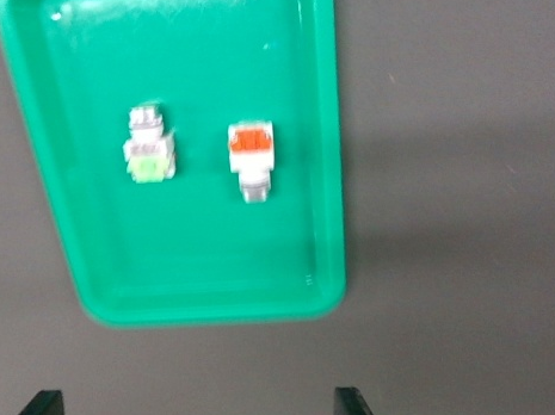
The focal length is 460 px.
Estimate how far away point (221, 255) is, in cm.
46.1
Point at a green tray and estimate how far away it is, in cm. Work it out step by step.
Location: (222, 37)
Endpoints: (32, 142), (338, 129)
Apparent size = √((338 - 32)² + (142 - 129)²) = 306 px
Actual size ≈ 26.2 cm
Distance from the camera = focal length · actual size / apparent size = 460 · 26.2 / 306 = 39.4 cm
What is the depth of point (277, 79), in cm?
38.6
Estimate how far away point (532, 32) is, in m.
0.352
